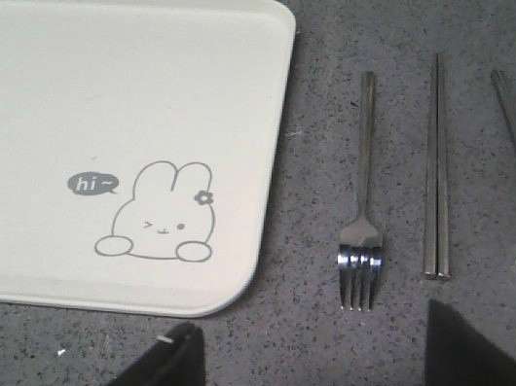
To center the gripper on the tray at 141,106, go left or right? left
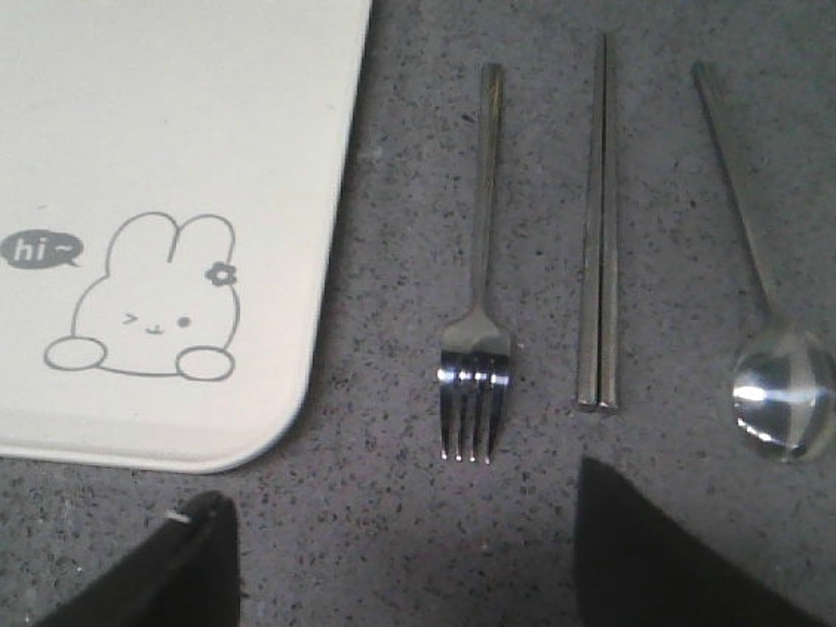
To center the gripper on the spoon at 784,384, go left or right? right
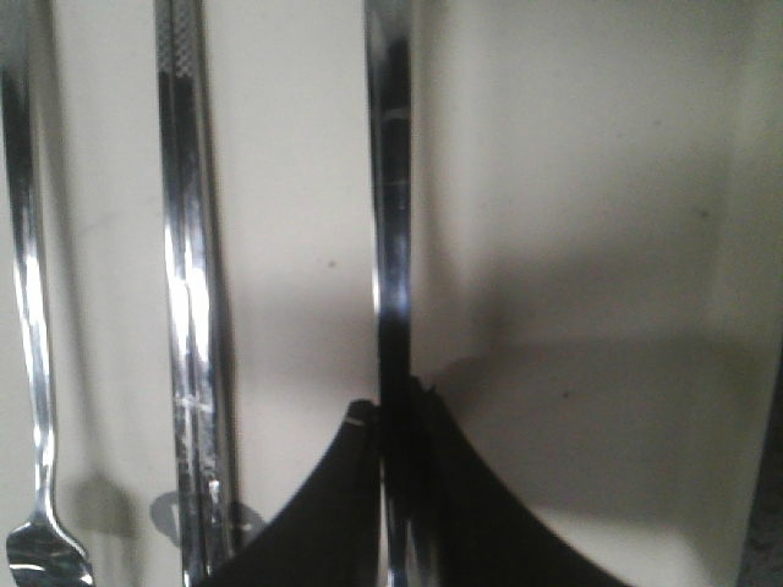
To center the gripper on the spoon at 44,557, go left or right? left
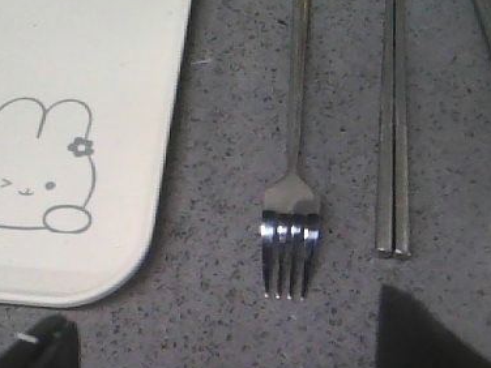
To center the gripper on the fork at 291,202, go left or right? right
